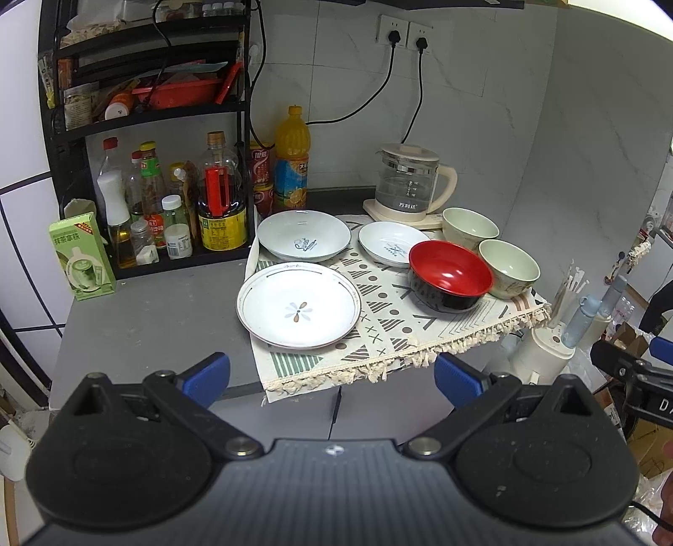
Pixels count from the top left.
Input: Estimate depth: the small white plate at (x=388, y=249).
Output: 68.6 cm, roughly.
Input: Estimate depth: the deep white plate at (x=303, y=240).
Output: 68.1 cm, roughly.
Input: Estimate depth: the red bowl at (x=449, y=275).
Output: 58.8 cm, roughly.
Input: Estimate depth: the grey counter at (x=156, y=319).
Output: 46.8 cm, roughly.
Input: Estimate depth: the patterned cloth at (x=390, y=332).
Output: 49.7 cm, roughly.
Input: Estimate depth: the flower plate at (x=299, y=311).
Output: 50.8 cm, roughly.
